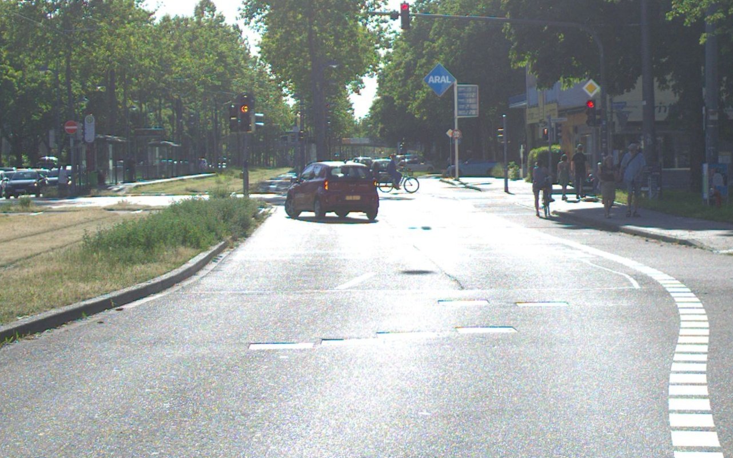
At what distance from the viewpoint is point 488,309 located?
770 inches

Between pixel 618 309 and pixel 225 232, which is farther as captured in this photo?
pixel 225 232

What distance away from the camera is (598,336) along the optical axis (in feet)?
55.6

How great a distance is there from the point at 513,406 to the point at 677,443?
5.78 feet

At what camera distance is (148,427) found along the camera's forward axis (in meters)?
11.3

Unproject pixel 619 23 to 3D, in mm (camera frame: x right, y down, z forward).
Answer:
(7789, -6302, 60051)

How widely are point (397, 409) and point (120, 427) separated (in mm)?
1755

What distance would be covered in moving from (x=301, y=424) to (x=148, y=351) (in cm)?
463

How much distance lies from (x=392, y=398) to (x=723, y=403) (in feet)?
6.96

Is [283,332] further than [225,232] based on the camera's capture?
No

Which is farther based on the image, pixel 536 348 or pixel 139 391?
pixel 536 348

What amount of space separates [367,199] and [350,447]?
39834 mm

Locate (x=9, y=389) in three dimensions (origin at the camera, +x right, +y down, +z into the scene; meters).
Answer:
(-2.39, 1.07, 13.26)

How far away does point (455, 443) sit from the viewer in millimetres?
10630

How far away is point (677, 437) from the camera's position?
10807 millimetres

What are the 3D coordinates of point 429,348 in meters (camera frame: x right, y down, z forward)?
(0.51, 0.96, 15.89)

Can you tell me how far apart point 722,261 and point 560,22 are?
31.8 m

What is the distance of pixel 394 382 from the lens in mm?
13443

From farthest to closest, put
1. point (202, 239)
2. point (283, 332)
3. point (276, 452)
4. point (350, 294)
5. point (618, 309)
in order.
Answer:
point (202, 239), point (350, 294), point (618, 309), point (283, 332), point (276, 452)

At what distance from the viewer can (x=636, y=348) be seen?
15.9 metres

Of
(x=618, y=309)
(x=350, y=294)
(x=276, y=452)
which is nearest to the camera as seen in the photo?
(x=276, y=452)

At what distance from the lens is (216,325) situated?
18123mm

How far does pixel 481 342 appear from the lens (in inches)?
644
